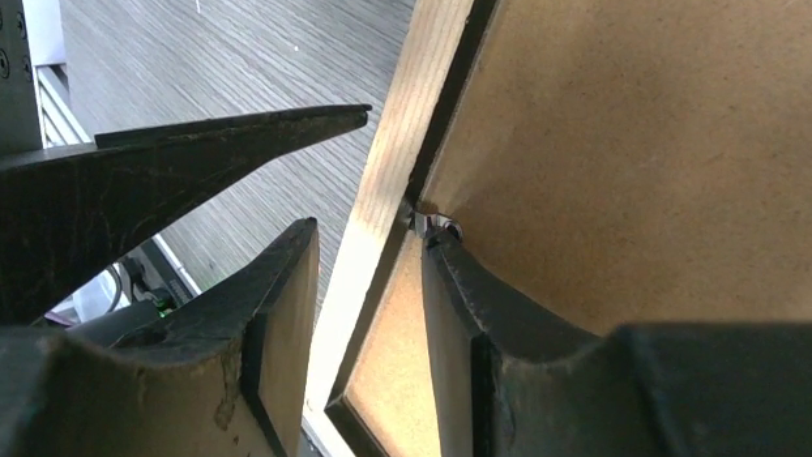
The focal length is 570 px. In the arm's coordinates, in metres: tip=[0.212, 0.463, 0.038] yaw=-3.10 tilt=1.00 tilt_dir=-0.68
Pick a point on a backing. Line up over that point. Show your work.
Backing: at (722, 85)
Going straight down, the gripper lands at: (388, 231)
Gap right in the image: about 0.074 m
Gap up in the image: about 0.047 m
Image right, in the arm's axes = (cos(yaw), sin(yaw)) = (cos(-3.10), sin(-3.10)) = (-0.999, -0.042)
Image up, in the arm's axes = (-sin(yaw), cos(yaw)) = (0.042, -0.999)
Move = gap right * image right + gap up * image up = 0.074 * (-0.999, -0.042) + 0.047 * (0.042, -0.999) = (-0.072, -0.050) m
New position = tip + move = (0.212, 0.463) + (-0.072, -0.050) = (0.140, 0.413) m
Distance to move = sqrt((-0.072)^2 + (-0.050)^2) = 0.088 m
Lined up already (within 0.02 m)? 0.088 >= 0.02, so no
